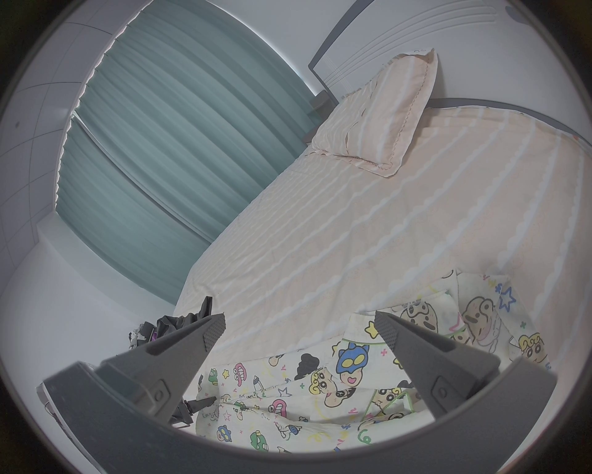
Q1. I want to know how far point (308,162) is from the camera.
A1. ~79.7 centimetres

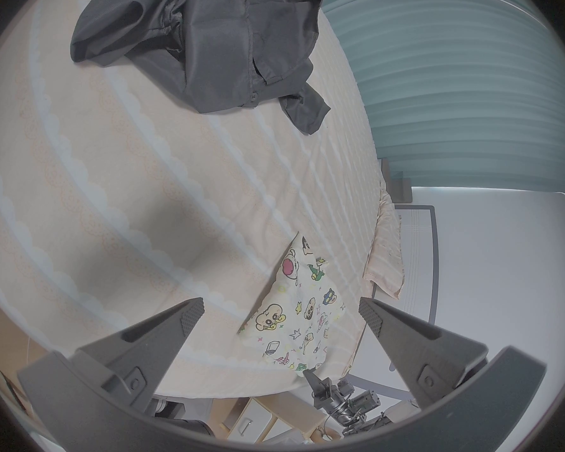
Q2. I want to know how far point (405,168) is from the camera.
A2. ~136.6 centimetres

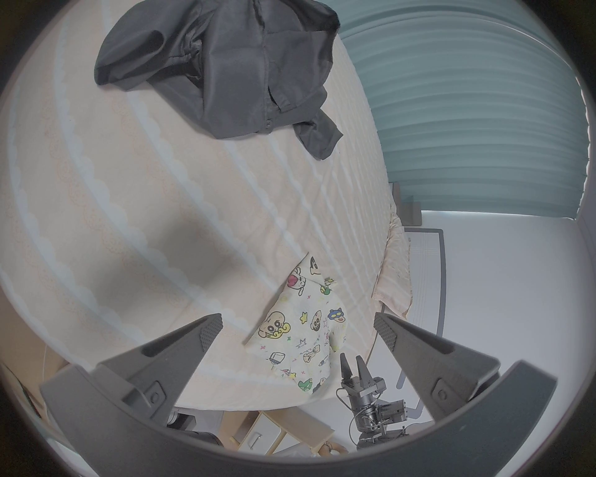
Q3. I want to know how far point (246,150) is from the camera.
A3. ~20.3 centimetres

